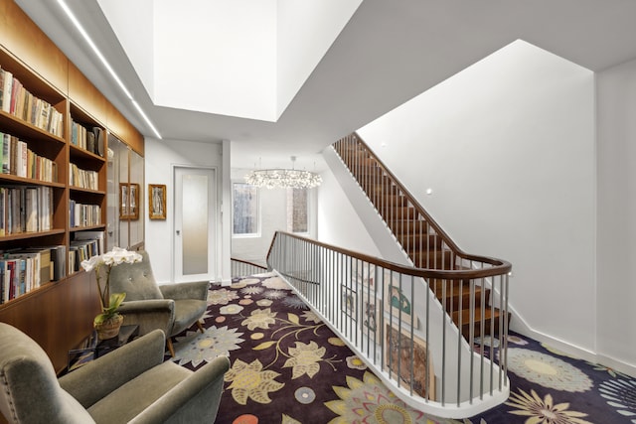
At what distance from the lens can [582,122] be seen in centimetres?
241

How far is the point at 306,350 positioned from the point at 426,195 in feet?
9.60

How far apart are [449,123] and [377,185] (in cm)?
138

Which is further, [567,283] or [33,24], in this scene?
[567,283]

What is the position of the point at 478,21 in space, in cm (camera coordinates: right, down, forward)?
(101, -120, 164)

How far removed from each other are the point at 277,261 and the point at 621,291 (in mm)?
4575

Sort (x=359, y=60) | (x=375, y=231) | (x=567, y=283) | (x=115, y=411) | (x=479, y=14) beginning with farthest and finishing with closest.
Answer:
1. (x=375, y=231)
2. (x=567, y=283)
3. (x=359, y=60)
4. (x=479, y=14)
5. (x=115, y=411)

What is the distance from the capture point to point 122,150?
341cm

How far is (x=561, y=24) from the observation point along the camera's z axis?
1.70 m

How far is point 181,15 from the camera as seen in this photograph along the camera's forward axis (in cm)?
295

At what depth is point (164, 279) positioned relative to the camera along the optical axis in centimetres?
445

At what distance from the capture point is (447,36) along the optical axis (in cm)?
178

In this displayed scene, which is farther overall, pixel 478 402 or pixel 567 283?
pixel 567 283

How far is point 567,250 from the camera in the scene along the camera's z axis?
255 centimetres

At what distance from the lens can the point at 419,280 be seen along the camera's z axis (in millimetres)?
3182

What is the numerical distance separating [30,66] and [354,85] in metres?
2.39

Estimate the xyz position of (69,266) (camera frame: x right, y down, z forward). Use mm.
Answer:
(-2112, 464, 2217)

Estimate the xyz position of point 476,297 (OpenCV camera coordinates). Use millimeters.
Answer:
(1893, 1021, 3121)

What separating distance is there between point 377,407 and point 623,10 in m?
2.93

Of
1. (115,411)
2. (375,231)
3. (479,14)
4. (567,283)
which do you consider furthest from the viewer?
(375,231)

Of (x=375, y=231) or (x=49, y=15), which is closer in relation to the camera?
(x=49, y=15)

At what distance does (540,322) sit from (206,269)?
4773mm

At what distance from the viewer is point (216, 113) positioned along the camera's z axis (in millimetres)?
3221
